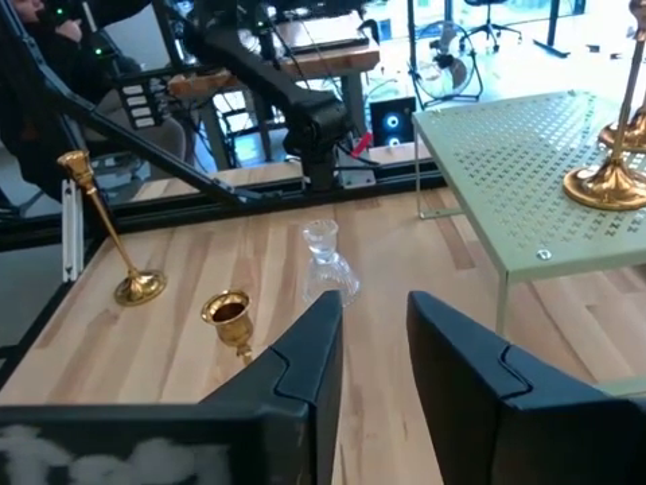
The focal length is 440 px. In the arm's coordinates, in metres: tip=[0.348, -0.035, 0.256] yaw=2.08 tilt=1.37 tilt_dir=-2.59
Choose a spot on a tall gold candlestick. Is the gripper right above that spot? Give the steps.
Tall gold candlestick: pixel (611, 187)
Where the gripper would land: below the picture
Error right in the picture ~ 0.181 m
Error up in the picture ~ 0.222 m
Picture right, in the arm's axes = (cos(yaw), sin(yaw)) = (cos(2.08), sin(2.08)) = (-0.487, 0.873)
Picture up, in the arm's axes = (-sin(yaw), cos(yaw)) = (-0.873, -0.487)
Move = error right * picture right + error up * picture up = 0.181 * (-0.487, 0.873) + 0.222 * (-0.873, -0.487) = (-0.282, 0.050) m
Target = tip + move = (0.348, -0.035) + (-0.282, 0.050) = (0.066, 0.015) m
Length of the move = sqrt((-0.282)**2 + 0.050**2) = 0.286 m
Lined up (within 0.02 m)? 0.286 >= 0.02, so no
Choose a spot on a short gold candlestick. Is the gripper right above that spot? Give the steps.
Short gold candlestick: pixel (226, 307)
Where the gripper would land: below the picture
Error right in the picture ~ -0.109 m
Error up in the picture ~ 0.142 m
Picture right, in the arm's axes = (cos(yaw), sin(yaw)) = (cos(2.08), sin(2.08)) = (-0.487, 0.873)
Picture up, in the arm's axes = (-sin(yaw), cos(yaw)) = (-0.873, -0.487)
Move = error right * picture right + error up * picture up = -0.109 * (-0.487, 0.873) + 0.142 * (-0.873, -0.487) = (-0.071, -0.164) m
Target = tip + move = (0.348, -0.035) + (-0.071, -0.164) = (0.277, -0.199) m
Length of the move = sqrt((-0.071)**2 + (-0.164)**2) = 0.179 m
Lined up (within 0.02 m)? 0.179 >= 0.02, so no
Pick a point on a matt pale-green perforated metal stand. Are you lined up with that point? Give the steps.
Matt pale-green perforated metal stand: pixel (508, 146)
Where the gripper would land: below the picture
Error right in the picture ~ 0.140 m
Error up in the picture ~ 0.343 m
Picture right, in the arm's axes = (cos(yaw), sin(yaw)) = (cos(2.08), sin(2.08)) = (-0.487, 0.873)
Picture up, in the arm's axes = (-sin(yaw), cos(yaw)) = (-0.873, -0.487)
Move = error right * picture right + error up * picture up = 0.140 * (-0.487, 0.873) + 0.343 * (-0.873, -0.487) = (-0.368, -0.045) m
Target = tip + move = (0.348, -0.035) + (-0.368, -0.045) = (-0.020, -0.080) m
Length of the move = sqrt((-0.368)**2 + (-0.045)**2) = 0.371 m
Lined up (within 0.02 m)? 0.371 >= 0.02, so no
